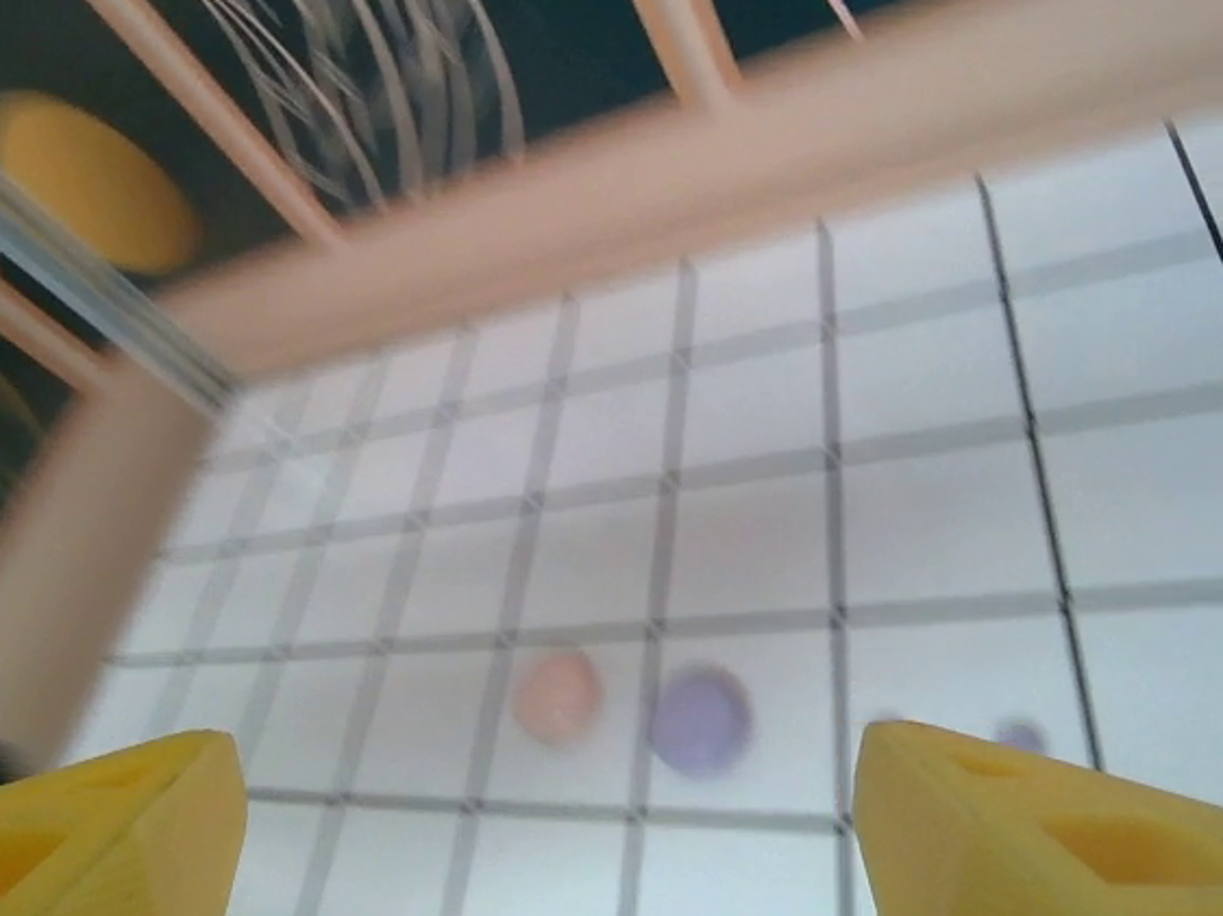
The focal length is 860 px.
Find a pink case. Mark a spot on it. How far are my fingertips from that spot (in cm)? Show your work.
Where the fingertips would meet: at (547, 772), depth ≈ 9.3 cm
Pink case: at (558, 697), depth ≈ 46.9 cm
Ahead = object depth − fingertip depth = 46.9 − 9.3 = 37.6 cm
Right of the fingertips ≈ 1.4 cm
Down from the fingertips ≈ 9.8 cm
Distance = √(ahead² + right² + down²) = √(37.6² + 1.4² + 9.8²) = 38.9 cm
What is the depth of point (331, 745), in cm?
55.3
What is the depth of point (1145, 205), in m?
0.479
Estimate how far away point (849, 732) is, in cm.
39.8
